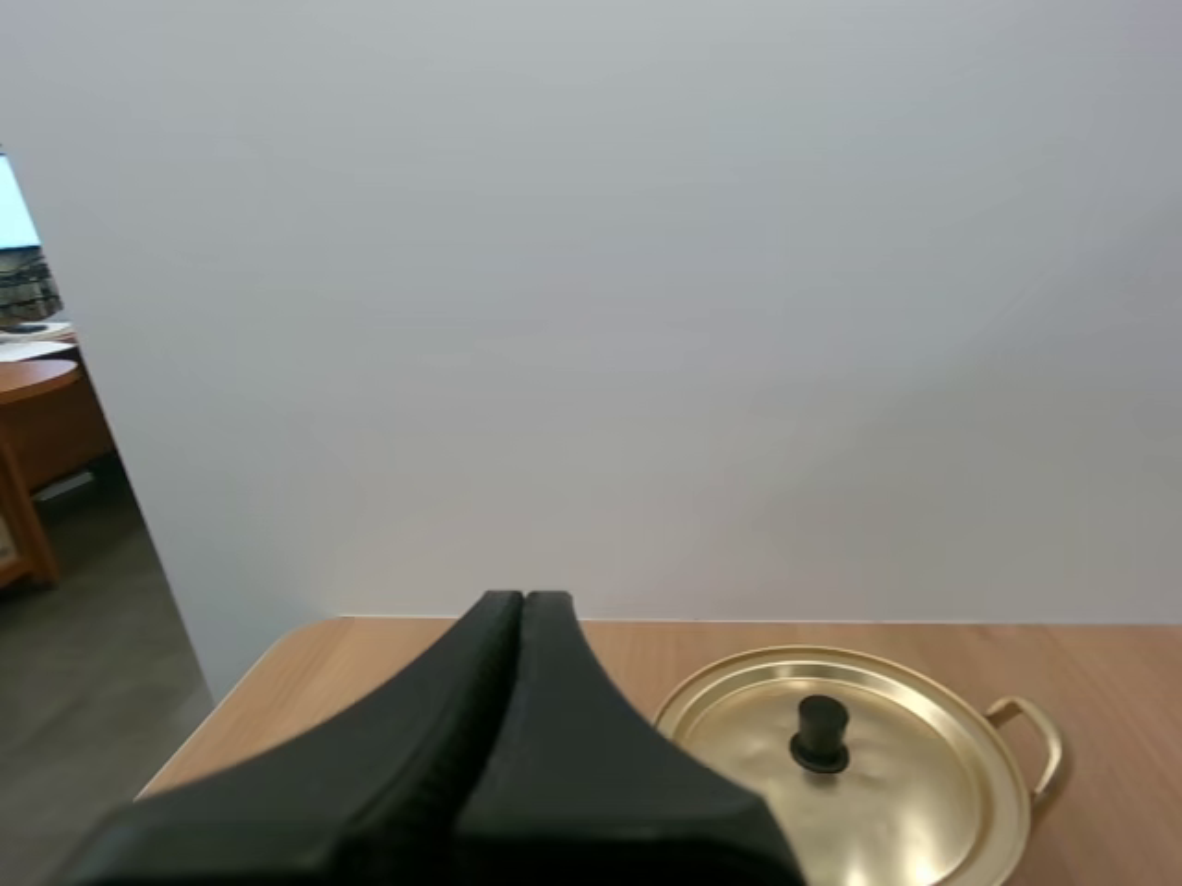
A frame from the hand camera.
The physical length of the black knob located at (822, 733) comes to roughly 3 centimeters.
